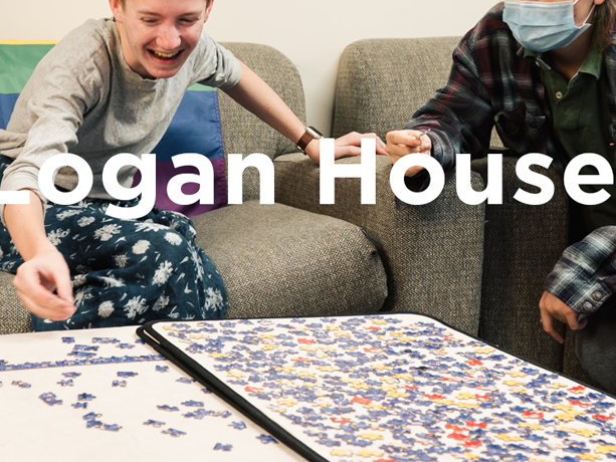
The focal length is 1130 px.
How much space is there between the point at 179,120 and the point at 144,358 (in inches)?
51.3

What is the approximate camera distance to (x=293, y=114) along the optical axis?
7.94 ft

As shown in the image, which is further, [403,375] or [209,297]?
[209,297]

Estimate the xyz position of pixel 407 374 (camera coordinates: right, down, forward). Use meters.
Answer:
(0.11, 0.15, 1.22)

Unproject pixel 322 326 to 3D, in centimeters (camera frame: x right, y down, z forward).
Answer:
(2, 12, 143)

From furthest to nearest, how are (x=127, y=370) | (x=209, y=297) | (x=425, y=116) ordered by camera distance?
(x=425, y=116)
(x=209, y=297)
(x=127, y=370)

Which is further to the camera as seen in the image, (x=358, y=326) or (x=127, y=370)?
(x=358, y=326)

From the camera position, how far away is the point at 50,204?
1.91 m

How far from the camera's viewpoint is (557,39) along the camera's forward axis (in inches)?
79.9

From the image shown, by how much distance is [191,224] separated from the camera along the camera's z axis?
230 centimetres

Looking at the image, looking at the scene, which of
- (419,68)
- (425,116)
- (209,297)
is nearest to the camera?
(209,297)

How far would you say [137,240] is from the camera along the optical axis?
186 centimetres

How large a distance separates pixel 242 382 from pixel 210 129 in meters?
1.46

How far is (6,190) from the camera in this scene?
5.36 ft

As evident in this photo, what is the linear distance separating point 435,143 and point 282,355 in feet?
3.22

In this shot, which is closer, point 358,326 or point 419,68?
point 358,326

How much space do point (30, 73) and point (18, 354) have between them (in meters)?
1.36

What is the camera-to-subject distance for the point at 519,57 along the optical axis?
2.19m

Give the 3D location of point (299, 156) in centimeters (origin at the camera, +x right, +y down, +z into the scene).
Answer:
(-2, -18, 267)

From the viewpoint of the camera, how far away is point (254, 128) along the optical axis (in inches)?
106

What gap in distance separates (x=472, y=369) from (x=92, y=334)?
18.1 inches

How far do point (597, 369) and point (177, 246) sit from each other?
77 centimetres

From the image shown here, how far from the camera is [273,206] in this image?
2.48 meters
